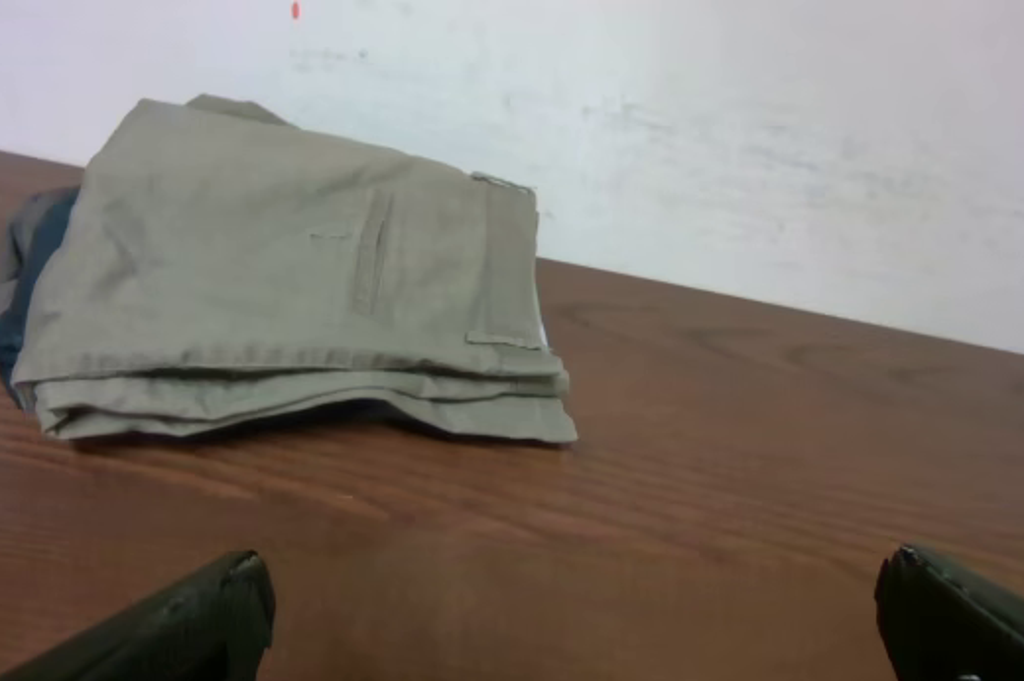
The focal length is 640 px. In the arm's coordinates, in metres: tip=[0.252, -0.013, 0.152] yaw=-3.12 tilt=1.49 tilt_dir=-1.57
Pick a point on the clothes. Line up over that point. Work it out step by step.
Clothes: pixel (280, 266)
Where the gripper would land: below the picture
Offset right in the picture: about -0.142 m
Offset up in the picture: about 0.252 m
Picture right, in the arm's axes = (cos(yaw), sin(yaw)) = (cos(-3.12), sin(-3.12)) = (-1.000, -0.022)
Picture up, in the arm's axes = (-sin(yaw), cos(yaw)) = (0.022, -1.000)
Move = offset right * picture right + offset up * picture up = -0.142 * (-1.000, -0.022) + 0.252 * (0.022, -1.000) = (0.148, -0.249) m
Goal = tip + move = (0.252, -0.013) + (0.148, -0.249) = (0.400, -0.262) m
Distance to move = sqrt(0.148^2 + (-0.249)^2) = 0.290 m
Lined up before the move (within 0.02 m)? 0.290 >= 0.02, so no
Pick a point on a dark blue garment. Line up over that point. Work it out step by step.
Dark blue garment: pixel (28, 258)
Where the gripper would land: below the picture
Offset right in the picture: about -0.271 m
Offset up in the picture: about 0.247 m
Picture right, in the arm's axes = (cos(yaw), sin(yaw)) = (cos(-3.12), sin(-3.12)) = (-1.000, -0.022)
Picture up, in the arm's axes = (-sin(yaw), cos(yaw)) = (0.022, -1.000)
Move = offset right * picture right + offset up * picture up = -0.271 * (-1.000, -0.022) + 0.247 * (0.022, -1.000) = (0.276, -0.241) m
Goal = tip + move = (0.252, -0.013) + (0.276, -0.241) = (0.528, -0.254) m
Distance to move = sqrt(0.276^2 + (-0.241)^2) = 0.366 m
Lined up before the move (within 0.02 m)? 0.366 >= 0.02, so no
